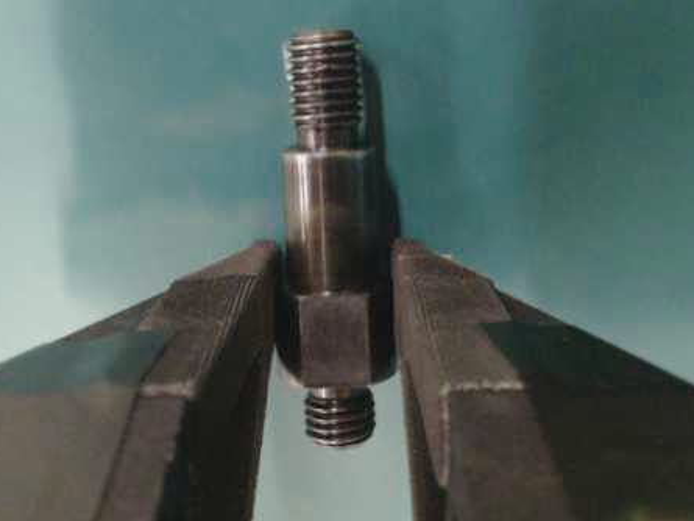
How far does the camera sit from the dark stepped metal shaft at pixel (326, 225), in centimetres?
The dark stepped metal shaft at pixel (326, 225) sits about 15.7 cm away.

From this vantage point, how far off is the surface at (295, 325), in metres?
0.158 m or so.

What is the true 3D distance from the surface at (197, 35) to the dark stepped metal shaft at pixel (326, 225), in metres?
Roughly 0.035 m.

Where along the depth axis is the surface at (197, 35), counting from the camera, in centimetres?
That's 15.1 cm.

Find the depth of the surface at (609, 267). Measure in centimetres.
The depth is 16.6 cm.

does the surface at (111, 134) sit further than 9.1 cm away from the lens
Yes.

